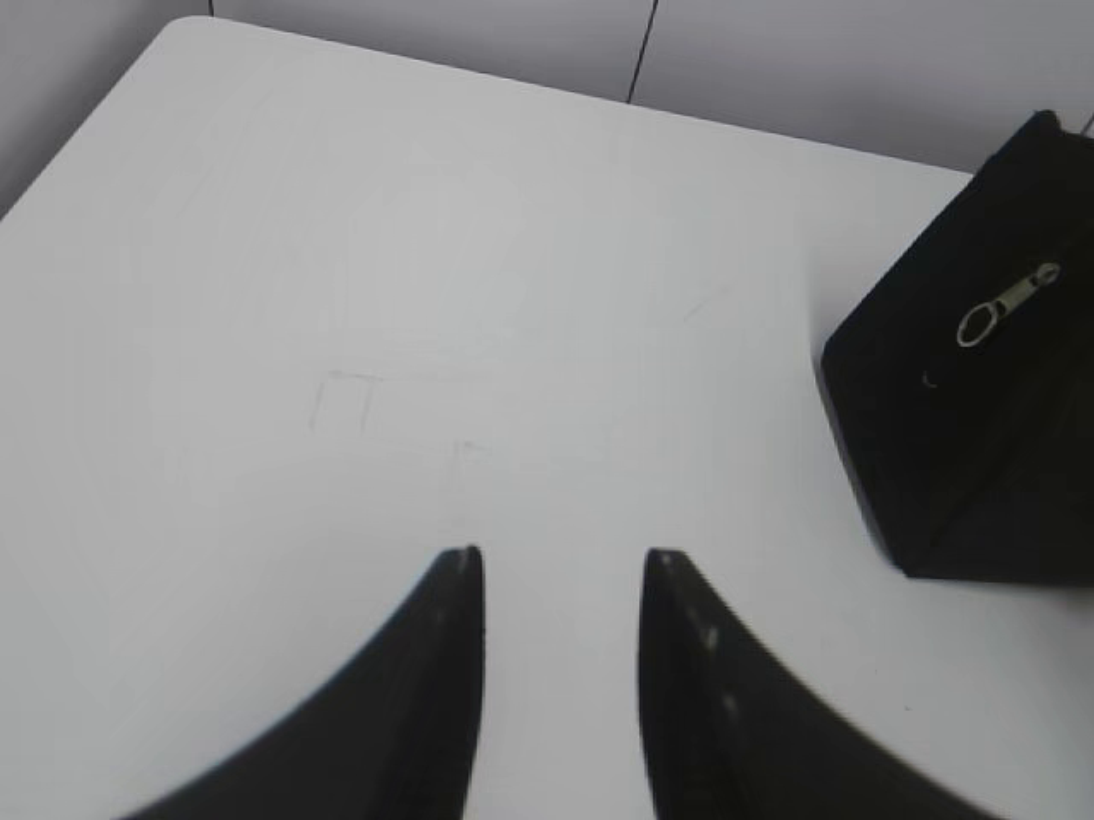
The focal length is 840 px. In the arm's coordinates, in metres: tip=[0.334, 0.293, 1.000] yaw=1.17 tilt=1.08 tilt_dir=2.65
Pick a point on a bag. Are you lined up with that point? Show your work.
Bag: at (959, 371)
Going straight down, the gripper lands: below the picture
Offset right in the picture ~ 0.208 m
Offset up in the picture ~ 0.204 m
Picture right, in the arm's axes = (cos(yaw), sin(yaw)) = (cos(1.17), sin(1.17)) = (0.390, 0.921)
Picture up, in the arm's axes = (-sin(yaw), cos(yaw)) = (-0.921, 0.390)
Move = offset right * picture right + offset up * picture up = 0.208 * (0.390, 0.921) + 0.204 * (-0.921, 0.390) = (-0.107, 0.271) m
Target = tip + move = (0.334, 0.293) + (-0.107, 0.271) = (0.227, 0.564) m
Length of the move = sqrt((-0.107)**2 + 0.271**2) = 0.291 m
Lined up (within 0.02 m)? 0.291 >= 0.02, so no
